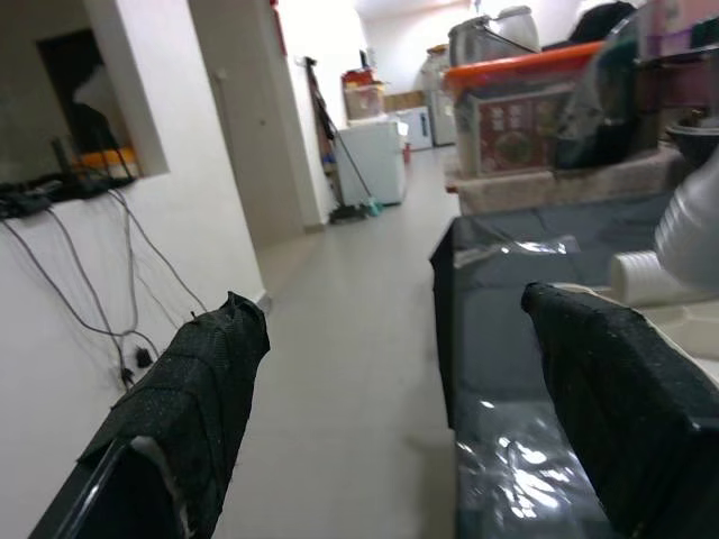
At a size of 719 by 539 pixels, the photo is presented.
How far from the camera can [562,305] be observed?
91 mm

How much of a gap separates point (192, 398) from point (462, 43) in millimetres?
1861

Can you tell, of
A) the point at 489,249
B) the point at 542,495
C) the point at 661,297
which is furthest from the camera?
the point at 489,249

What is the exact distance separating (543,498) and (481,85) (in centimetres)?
107.9

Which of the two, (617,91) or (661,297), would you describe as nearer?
(661,297)

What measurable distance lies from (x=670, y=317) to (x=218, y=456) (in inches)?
17.17

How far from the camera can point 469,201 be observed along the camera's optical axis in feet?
3.997

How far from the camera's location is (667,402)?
6.1 cm

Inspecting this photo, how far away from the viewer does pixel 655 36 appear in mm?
1105

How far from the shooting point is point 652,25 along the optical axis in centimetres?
109.1

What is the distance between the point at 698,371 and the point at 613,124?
125.6cm

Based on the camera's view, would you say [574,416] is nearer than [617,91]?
Yes

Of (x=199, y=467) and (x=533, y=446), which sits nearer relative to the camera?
(x=199, y=467)

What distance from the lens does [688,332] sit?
38.7 cm

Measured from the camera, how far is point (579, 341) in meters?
0.082

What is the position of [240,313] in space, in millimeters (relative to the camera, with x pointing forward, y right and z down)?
(90, -24, 8)

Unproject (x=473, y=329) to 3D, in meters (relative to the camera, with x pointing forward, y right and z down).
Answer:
(0.503, 0.120, 0.064)

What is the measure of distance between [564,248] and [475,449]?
0.429 metres

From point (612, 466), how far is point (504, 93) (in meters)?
1.218

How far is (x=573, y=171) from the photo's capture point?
1.141 metres

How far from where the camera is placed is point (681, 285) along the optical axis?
0.398 meters

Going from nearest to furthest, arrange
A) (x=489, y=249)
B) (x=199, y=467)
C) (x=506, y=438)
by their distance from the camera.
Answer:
1. (x=199, y=467)
2. (x=506, y=438)
3. (x=489, y=249)

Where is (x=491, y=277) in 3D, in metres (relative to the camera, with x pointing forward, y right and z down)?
(0.623, 0.173, 0.009)
